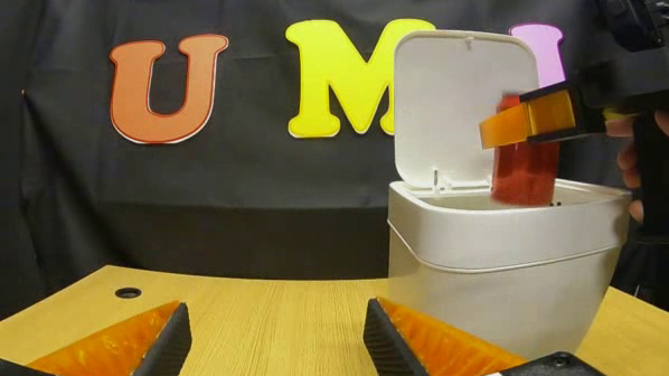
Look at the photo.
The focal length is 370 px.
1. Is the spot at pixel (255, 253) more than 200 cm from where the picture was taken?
Nope
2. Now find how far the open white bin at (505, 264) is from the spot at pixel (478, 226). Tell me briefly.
Estimated: 3.9 cm.
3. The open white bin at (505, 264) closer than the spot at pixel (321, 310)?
Yep
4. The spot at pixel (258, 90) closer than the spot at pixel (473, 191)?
Nope
